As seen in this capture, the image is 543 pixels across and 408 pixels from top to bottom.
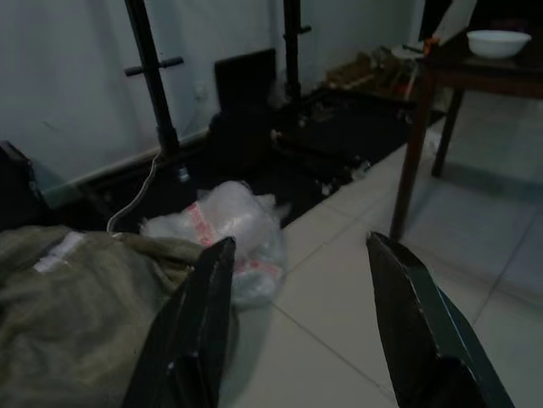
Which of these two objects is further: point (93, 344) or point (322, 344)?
point (322, 344)

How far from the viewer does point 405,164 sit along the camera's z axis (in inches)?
40.63

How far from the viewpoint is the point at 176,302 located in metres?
0.081

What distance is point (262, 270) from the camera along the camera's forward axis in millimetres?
1085

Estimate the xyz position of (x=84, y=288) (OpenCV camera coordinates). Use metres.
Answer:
(-0.352, 0.155, 0.628)

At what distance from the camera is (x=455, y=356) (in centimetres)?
6.6

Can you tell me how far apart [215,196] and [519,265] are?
1027mm

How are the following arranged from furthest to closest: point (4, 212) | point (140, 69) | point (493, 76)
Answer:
1. point (140, 69)
2. point (4, 212)
3. point (493, 76)

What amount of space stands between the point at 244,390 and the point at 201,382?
35.31 inches

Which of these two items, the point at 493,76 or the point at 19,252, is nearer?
the point at 19,252

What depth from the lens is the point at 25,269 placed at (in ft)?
2.120

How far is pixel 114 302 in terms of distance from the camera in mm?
634

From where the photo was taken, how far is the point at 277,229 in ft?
4.065

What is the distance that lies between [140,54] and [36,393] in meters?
1.182

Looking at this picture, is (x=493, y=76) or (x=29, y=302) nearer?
(x=29, y=302)

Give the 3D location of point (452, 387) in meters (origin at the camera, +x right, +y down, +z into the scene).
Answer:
(0.034, 0.035, 0.066)

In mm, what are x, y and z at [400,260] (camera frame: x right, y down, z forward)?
(33, 15, 89)

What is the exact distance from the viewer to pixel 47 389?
0.562m

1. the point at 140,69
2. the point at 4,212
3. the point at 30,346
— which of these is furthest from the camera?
the point at 140,69

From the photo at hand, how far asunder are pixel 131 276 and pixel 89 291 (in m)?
0.075

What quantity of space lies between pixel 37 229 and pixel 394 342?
770mm

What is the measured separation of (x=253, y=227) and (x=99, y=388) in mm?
567

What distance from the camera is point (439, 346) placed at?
2.67 inches
